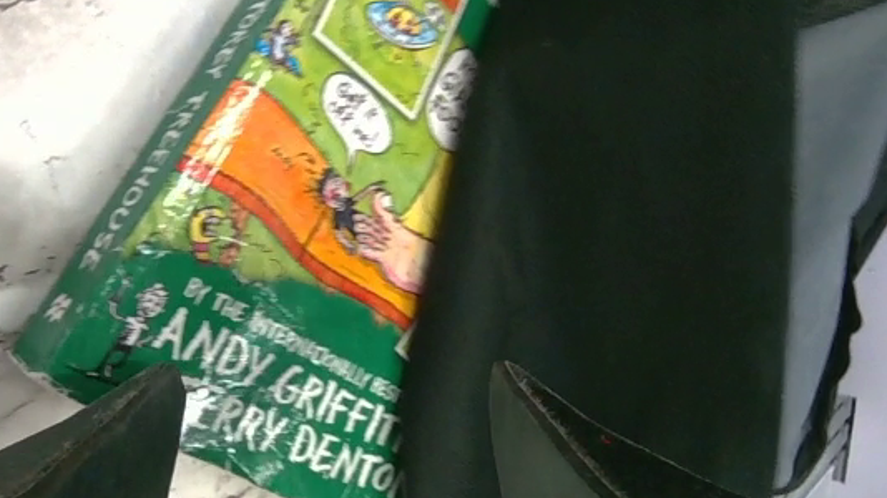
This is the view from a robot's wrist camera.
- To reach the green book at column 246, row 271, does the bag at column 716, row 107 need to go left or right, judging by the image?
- left
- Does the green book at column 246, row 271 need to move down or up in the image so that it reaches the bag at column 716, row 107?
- up
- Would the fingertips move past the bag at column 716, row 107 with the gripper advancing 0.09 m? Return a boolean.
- true
